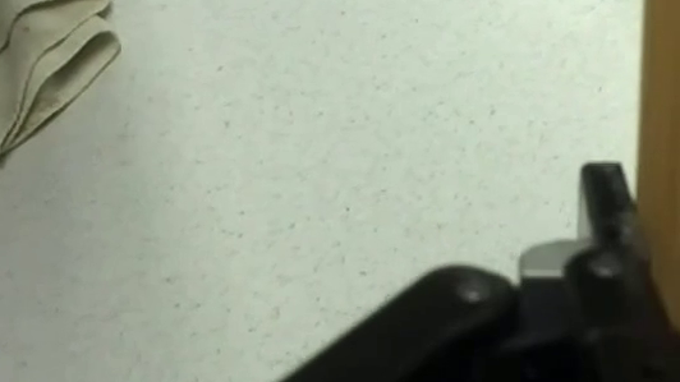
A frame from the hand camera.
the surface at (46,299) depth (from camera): 18.4 in
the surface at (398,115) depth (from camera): 17.3 in
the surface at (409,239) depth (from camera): 15.7 in
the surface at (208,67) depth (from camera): 20.1 in
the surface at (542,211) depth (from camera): 14.9 in
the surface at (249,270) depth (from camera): 16.8 in
